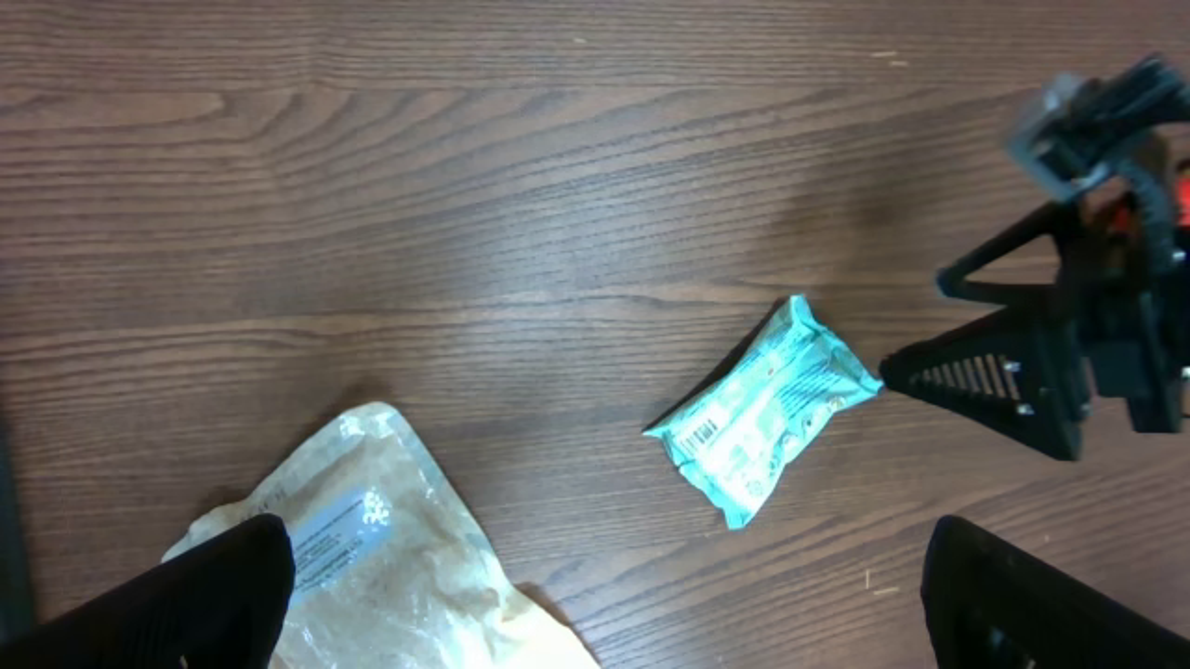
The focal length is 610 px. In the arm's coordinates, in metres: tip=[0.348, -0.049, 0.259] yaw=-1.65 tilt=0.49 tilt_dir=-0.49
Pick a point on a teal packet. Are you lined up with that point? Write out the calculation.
Teal packet: at (746, 426)
Going straight down, the gripper lands at: (500, 387)
Gap right in the image ≈ 0.149 m
Gap up in the image ≈ -0.024 m
Image right, in the arm's axes = (cos(yaw), sin(yaw)) = (cos(-1.65), sin(-1.65)) = (-0.079, -0.997)
Image up, in the arm's axes = (-sin(yaw), cos(yaw)) = (0.997, -0.079)
Move = gap right × image right + gap up × image up = 0.149 × (-0.079, -0.997) + (-0.024) × (0.997, -0.079) = (-0.036, -0.147) m
New position = tip + move = (0.348, -0.049) + (-0.036, -0.147) = (0.312, -0.196) m
Length of the move = √((-0.036)² + (-0.147)²) = 0.151 m
Lined up (within 0.02 m)? 0.151 ≥ 0.02, so no
